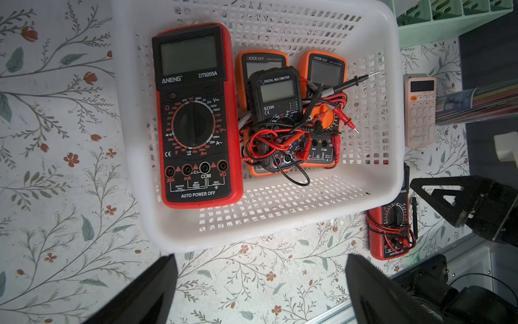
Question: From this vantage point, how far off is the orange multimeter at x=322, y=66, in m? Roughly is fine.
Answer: 0.29

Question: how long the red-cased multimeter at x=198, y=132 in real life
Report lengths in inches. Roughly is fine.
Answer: 7

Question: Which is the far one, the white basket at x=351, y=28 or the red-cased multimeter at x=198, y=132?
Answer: white basket

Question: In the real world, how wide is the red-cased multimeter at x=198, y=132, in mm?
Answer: 84

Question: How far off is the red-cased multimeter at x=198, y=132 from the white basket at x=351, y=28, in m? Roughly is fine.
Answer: 0.27

